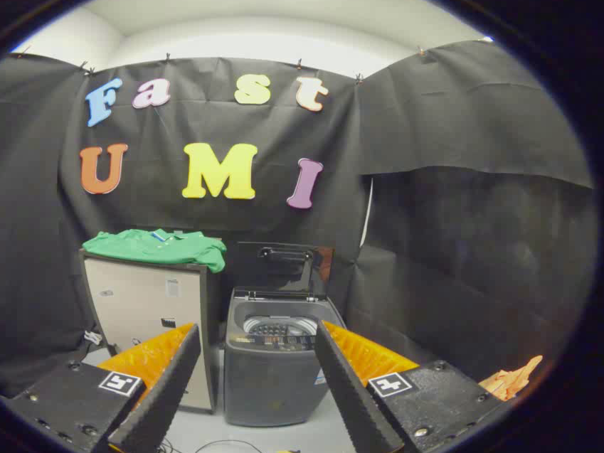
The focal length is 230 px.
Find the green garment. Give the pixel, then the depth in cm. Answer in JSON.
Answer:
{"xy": [157, 247], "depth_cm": 53.6}

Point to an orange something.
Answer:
(512, 382)

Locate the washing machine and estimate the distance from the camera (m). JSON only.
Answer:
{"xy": [272, 377], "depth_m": 0.545}

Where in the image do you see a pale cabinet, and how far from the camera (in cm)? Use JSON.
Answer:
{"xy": [147, 313], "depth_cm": 46.5}

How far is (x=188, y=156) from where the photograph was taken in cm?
95.3

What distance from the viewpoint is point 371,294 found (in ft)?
3.634

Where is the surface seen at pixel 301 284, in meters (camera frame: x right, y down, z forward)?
(0.002, 0.253, 0.860)

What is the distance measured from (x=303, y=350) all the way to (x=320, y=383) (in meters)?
0.207

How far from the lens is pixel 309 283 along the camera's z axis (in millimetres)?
866

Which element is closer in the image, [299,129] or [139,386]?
[139,386]

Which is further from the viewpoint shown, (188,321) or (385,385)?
(188,321)

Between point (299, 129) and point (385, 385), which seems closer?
point (385, 385)

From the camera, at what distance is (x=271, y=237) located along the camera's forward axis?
119.8cm

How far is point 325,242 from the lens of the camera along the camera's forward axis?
1.256 m

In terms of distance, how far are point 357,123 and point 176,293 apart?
4.184 feet

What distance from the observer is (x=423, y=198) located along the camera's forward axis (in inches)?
34.01

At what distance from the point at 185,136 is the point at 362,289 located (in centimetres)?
127.2

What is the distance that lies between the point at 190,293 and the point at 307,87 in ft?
4.180

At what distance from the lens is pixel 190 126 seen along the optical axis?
3.042 feet

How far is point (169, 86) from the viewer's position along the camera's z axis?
32.83 inches

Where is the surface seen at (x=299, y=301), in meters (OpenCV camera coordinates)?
(-0.001, 0.319, 0.819)
